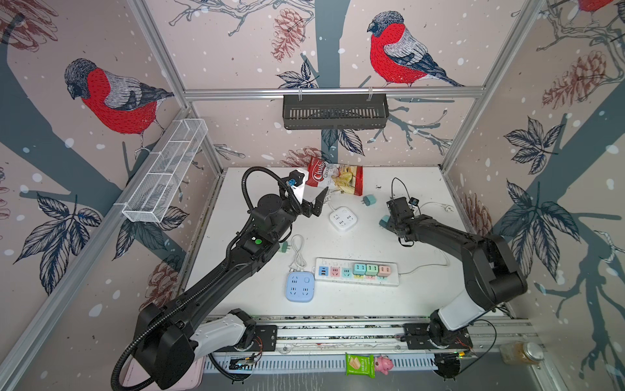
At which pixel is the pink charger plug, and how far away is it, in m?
(384, 270), 0.818 m
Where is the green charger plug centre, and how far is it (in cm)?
(371, 270), 81.9 cm
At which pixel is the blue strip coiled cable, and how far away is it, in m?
(300, 262), 0.903 m
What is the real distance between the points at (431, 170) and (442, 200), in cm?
18.8
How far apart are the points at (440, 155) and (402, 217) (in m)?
0.66
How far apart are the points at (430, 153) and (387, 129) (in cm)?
28.3
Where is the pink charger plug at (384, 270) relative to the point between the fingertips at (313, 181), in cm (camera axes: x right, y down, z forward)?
24.3, 30.7, 10.6
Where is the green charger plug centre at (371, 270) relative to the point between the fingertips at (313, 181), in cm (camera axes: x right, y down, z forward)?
19.9, 30.5, 10.7
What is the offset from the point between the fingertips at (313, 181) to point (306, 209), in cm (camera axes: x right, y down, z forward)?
-1.7, 7.9, -7.0
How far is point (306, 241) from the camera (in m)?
0.97
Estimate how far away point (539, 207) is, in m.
0.71
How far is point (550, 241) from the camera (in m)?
0.68
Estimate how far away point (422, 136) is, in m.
1.14
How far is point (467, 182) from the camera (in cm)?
110.3
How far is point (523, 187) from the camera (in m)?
0.76
